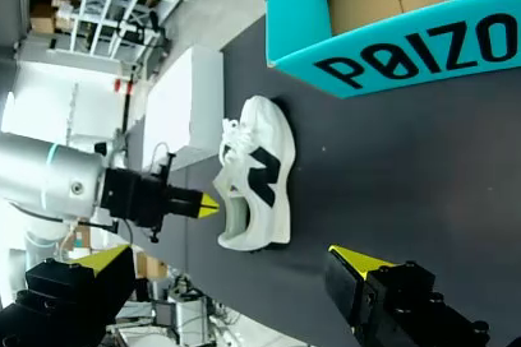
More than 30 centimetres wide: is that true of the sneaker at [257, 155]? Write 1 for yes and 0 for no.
0
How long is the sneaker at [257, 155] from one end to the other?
about 28.5 centimetres
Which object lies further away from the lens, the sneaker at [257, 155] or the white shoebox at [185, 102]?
the white shoebox
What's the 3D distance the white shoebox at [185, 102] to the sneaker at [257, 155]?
about 28.1 centimetres
